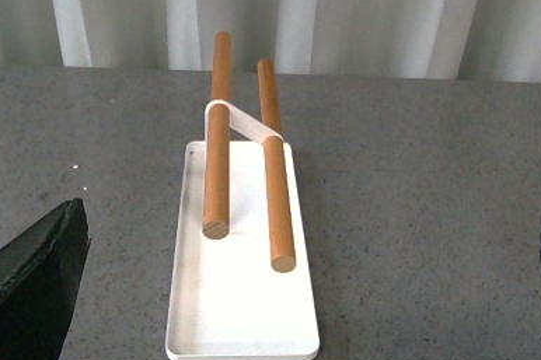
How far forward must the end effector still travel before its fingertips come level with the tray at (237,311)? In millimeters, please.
About 202 mm.
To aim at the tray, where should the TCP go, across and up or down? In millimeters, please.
Left: 23 mm / down: 266 mm.
